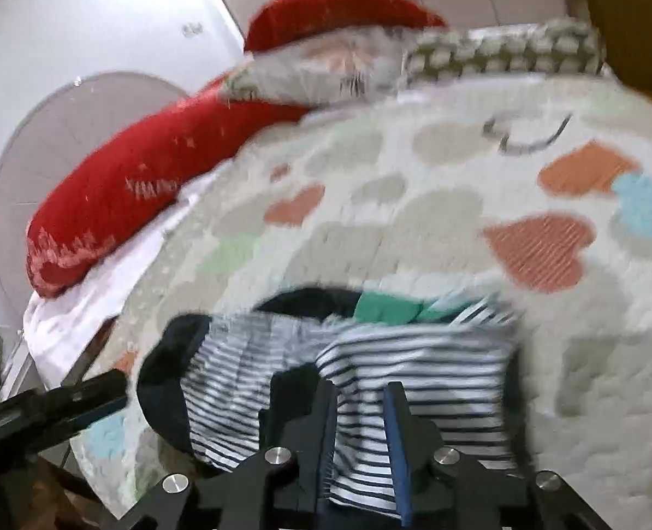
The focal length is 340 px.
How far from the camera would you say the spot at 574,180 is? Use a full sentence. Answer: Seen from the camera, the spot at 574,180 lies at a depth of 0.246 metres.
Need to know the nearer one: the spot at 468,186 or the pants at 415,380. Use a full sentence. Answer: Of the pants at 415,380 and the spot at 468,186, the one nearer the lens is the pants at 415,380.
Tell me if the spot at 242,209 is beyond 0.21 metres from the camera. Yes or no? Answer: Yes
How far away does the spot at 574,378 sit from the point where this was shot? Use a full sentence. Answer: From the lens, the spot at 574,378 is about 0.144 metres away.
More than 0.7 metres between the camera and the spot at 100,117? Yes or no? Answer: Yes
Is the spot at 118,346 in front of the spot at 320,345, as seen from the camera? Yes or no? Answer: No
